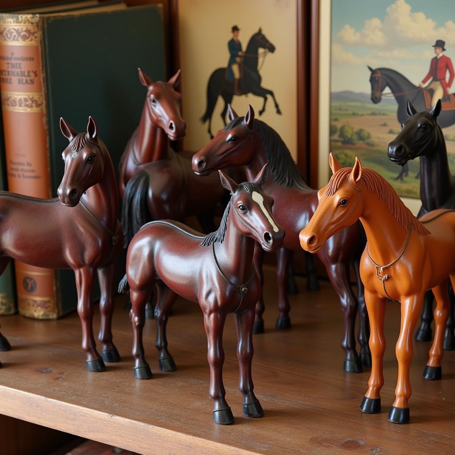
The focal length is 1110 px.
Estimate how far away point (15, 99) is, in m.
0.835
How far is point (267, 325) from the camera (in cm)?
86.5
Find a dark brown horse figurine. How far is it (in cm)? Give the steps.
Pixel: (293, 219)
Endpoints: (231, 109), (369, 364)
Apparent size = sqrt((369 - 231)**2 + (364 - 109)**2) = 290 px
Actual size ~ 21.0 cm
Distance from the camera = focal length * actual size / apparent size = 1110 * 21.0 / 290 = 80.4 cm
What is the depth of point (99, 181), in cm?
76.3
